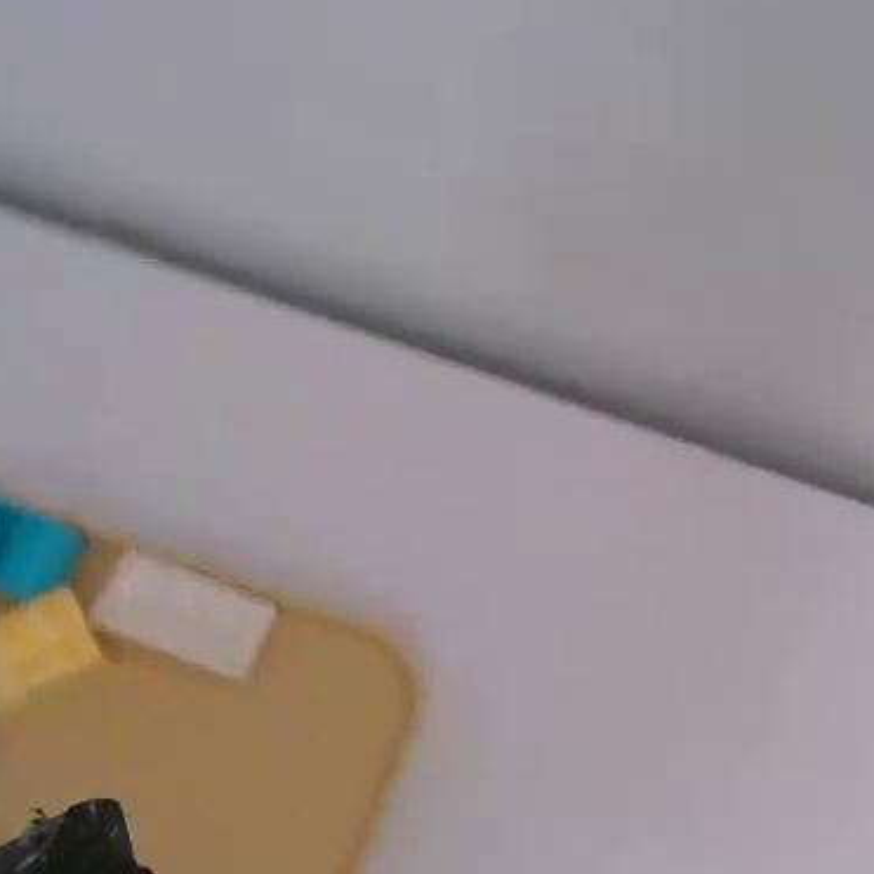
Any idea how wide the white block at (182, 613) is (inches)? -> Best guess: 1.3 in.
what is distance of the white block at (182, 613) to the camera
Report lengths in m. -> It's 0.361 m away.
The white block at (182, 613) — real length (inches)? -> 2.6 in.
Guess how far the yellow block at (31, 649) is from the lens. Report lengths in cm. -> Estimated at 34.0 cm.
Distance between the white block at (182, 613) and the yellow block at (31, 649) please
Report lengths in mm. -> About 54 mm.
